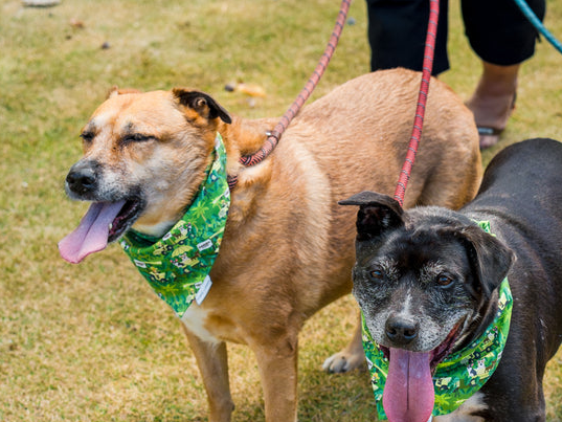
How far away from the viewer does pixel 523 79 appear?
643cm

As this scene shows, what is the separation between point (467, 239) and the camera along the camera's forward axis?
2.42 m

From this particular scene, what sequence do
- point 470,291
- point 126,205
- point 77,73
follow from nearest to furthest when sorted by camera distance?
point 470,291, point 126,205, point 77,73

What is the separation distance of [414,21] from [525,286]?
2.22m

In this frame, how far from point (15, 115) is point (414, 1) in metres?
2.85

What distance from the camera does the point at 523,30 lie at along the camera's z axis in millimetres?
5100

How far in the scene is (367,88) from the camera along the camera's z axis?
375cm

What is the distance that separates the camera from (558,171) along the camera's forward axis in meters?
3.27

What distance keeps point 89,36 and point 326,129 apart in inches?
161

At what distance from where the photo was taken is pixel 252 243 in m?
3.17

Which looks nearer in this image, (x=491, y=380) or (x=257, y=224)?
(x=491, y=380)

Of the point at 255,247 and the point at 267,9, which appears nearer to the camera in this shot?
the point at 255,247

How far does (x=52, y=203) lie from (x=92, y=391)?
5.40 feet

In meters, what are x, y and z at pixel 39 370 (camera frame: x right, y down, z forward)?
(-1.06, 0.70, 4.14)

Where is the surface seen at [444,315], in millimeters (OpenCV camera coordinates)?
(419, 270, 2423)

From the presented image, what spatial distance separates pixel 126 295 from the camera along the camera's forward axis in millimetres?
4597

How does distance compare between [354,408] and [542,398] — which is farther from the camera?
[354,408]

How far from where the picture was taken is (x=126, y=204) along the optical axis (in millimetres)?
3006

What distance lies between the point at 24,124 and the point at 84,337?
222cm

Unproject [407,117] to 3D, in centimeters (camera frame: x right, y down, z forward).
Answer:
(49, -36, 365)

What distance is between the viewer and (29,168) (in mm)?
5657

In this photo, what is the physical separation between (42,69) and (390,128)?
3801 mm

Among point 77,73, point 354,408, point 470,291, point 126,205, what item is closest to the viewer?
point 470,291
